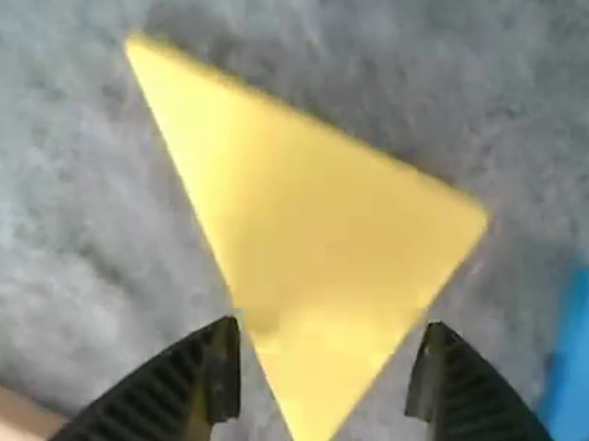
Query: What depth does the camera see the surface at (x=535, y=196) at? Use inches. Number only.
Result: 4.8
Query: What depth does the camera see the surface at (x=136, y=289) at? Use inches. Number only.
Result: 5.2
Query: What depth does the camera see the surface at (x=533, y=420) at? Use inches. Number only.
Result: 3.8
